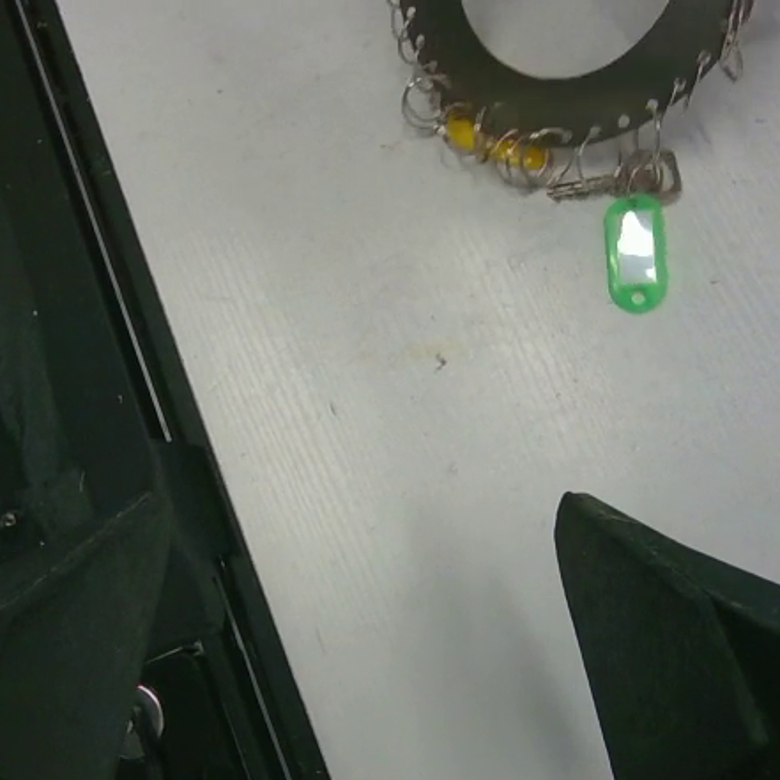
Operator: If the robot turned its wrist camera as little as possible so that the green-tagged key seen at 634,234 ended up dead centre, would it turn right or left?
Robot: Right.
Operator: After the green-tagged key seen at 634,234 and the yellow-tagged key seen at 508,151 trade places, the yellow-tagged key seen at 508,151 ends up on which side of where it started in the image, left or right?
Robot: Right.
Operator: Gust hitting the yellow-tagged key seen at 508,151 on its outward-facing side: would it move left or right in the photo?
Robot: Left.
